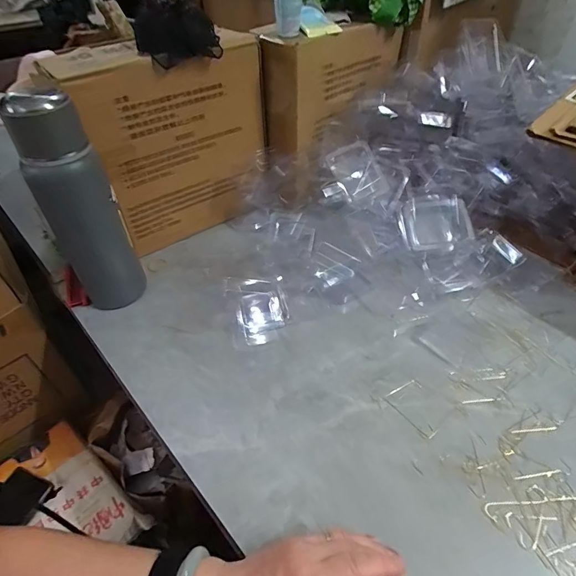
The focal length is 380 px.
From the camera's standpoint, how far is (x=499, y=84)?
58.4cm

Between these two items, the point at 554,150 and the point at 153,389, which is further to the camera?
the point at 554,150

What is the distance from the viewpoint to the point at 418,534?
1.118 ft

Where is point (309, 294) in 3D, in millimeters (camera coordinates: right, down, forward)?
(32, 10, 560)

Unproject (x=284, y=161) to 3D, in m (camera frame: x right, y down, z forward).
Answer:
(-0.005, -0.214, 0.638)

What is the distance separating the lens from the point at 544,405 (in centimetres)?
43.2

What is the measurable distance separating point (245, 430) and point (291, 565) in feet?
0.497

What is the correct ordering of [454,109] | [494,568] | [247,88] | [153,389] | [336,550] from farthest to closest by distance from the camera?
[454,109] > [247,88] > [153,389] > [494,568] > [336,550]

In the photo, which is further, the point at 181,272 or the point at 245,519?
the point at 181,272

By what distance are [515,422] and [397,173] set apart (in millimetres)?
402

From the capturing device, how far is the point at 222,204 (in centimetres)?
67.1

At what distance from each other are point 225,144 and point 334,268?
269mm

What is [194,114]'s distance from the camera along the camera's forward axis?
55.8cm

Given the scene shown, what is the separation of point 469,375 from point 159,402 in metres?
0.370

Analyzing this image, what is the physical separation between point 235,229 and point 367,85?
359 mm

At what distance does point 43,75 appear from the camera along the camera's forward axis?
0.465 metres

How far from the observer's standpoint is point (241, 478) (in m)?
0.376

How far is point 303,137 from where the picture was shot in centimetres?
62.8

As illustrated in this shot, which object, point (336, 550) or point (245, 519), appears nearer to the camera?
point (336, 550)

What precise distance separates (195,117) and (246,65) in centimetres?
10.8

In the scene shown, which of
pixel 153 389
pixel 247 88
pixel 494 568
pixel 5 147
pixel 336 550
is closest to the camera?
pixel 336 550

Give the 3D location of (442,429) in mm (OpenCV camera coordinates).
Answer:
(168, 154, 409)

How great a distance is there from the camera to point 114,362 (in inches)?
18.83
